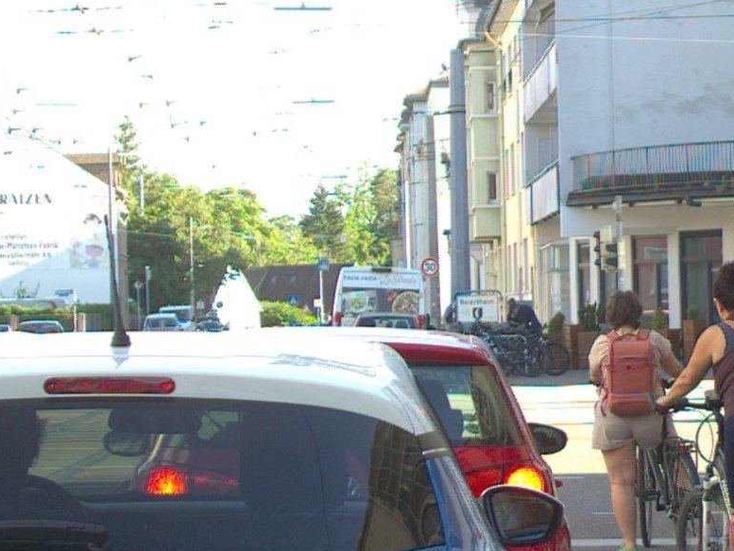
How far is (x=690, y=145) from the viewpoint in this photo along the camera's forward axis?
7370 centimetres

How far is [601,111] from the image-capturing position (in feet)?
243

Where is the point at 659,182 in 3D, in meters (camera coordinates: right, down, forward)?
(6.67, -2.11, 73.62)

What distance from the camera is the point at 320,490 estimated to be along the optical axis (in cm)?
576

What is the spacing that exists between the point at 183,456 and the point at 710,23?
6866cm

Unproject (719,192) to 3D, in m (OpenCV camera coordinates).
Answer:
(7.47, -1.76, 68.41)

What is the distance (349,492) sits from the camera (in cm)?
586

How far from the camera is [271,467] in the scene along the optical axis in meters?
5.79

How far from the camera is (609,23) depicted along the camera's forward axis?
74.0 meters

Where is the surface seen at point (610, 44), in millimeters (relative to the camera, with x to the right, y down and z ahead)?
(5582, -5251, 74034)

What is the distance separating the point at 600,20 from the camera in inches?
2915

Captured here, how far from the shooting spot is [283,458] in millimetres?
5950

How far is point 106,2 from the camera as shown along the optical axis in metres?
41.0
